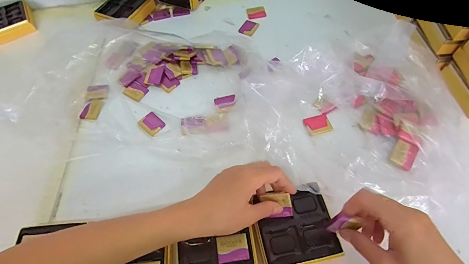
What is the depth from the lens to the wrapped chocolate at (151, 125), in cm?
46.2
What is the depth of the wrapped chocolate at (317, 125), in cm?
43.6
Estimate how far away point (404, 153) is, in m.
0.391
